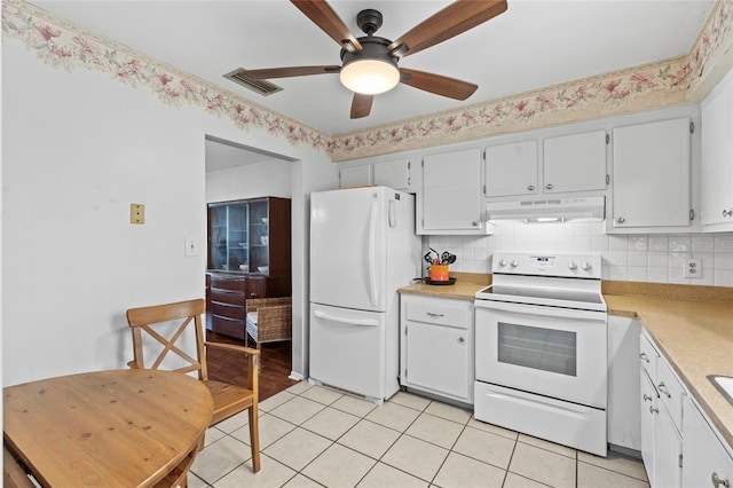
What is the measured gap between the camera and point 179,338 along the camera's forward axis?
235 cm

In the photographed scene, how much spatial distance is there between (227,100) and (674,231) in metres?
2.99

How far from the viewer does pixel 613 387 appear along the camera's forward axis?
2133 millimetres

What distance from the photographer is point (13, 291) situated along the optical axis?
5.59 ft

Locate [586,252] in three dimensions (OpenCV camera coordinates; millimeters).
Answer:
(1564, 61, 2650)

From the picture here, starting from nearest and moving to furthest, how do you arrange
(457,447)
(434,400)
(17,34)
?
(17,34)
(457,447)
(434,400)

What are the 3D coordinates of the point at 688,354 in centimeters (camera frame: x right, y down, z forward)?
(120, 41, 139)

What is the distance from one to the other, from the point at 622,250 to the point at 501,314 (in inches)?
38.2

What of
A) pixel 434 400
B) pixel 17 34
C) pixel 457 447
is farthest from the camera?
pixel 434 400

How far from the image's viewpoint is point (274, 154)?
9.91 feet

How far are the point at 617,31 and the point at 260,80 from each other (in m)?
2.07

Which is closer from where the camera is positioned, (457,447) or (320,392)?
(457,447)

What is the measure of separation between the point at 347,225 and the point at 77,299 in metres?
1.73

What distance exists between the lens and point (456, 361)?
2664mm

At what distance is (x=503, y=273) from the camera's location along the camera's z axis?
2.88 metres

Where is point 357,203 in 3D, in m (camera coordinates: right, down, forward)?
(-0.07, -0.31, 2.89)

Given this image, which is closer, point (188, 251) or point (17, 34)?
point (17, 34)

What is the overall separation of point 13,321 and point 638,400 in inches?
126

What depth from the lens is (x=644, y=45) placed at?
203cm

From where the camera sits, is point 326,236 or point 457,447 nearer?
point 457,447

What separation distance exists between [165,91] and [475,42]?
1822 millimetres

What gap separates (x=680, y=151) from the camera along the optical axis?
86.7 inches

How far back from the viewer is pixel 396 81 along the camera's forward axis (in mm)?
1785
